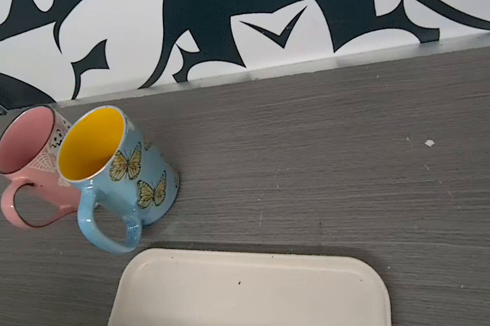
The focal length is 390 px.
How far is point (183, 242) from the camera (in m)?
0.425
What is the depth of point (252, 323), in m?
0.348
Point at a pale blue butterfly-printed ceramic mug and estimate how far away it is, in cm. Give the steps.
Pixel: (113, 165)
Edge pixels: (66, 136), (152, 222)
Size in pixels = √((152 − 66)² + (222 − 136)²) = 122 px
True size ≈ 12.7 cm
Distance = focal length × true size ÷ size in pixels = 390 × 12.7 ÷ 122 = 40.6 cm
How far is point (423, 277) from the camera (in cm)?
31.6
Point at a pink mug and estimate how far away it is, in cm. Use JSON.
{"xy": [37, 125], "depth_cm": 46.0}
